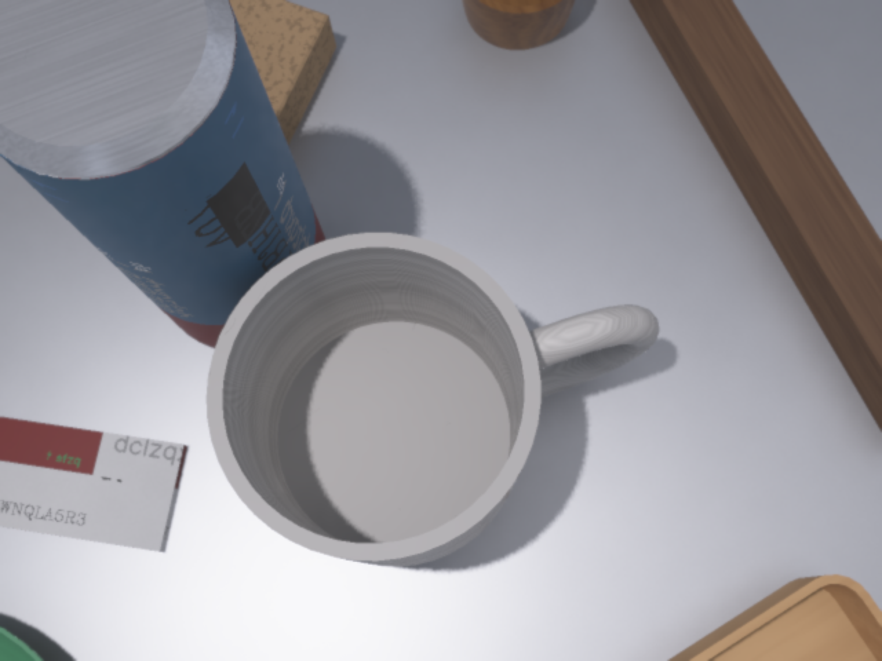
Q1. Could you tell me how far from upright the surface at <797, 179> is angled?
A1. approx. 90 deg

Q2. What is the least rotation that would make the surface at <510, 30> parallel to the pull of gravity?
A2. approx. 5 deg

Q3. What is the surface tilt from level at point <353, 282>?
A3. approx. 89 deg

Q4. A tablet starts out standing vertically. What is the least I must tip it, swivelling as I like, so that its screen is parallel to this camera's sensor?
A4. approx. 74 deg

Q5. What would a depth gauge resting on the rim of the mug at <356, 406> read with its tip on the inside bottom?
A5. approx. 2.3 inches

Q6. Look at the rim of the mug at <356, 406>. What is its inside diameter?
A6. approx. 2.8 inches

